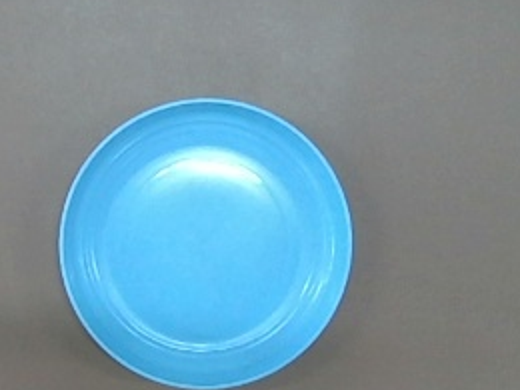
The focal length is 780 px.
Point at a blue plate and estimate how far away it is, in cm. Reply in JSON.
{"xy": [205, 247], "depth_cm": 53.9}
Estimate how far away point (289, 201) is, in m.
0.533
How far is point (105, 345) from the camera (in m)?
0.533
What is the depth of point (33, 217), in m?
0.542
